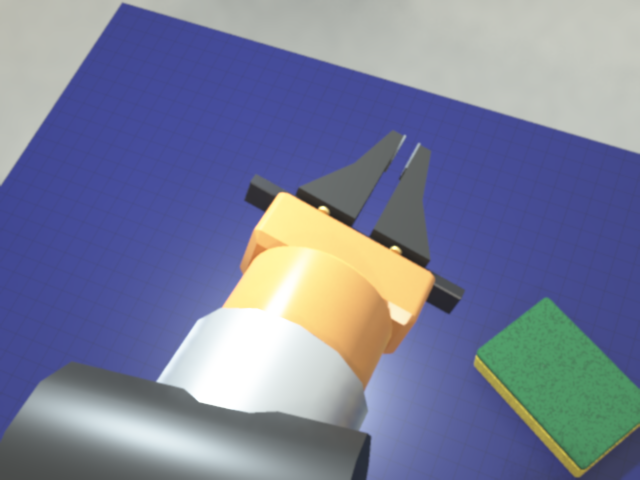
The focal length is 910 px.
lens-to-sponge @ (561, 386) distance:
58 centimeters
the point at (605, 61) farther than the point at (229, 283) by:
92 centimeters
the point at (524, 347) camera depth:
59 centimeters
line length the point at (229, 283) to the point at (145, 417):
38 centimeters
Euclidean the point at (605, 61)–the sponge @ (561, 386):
113 centimeters
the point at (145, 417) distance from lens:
28 centimeters
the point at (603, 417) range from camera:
56 centimeters
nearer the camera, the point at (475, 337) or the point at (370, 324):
The point at (370, 324)
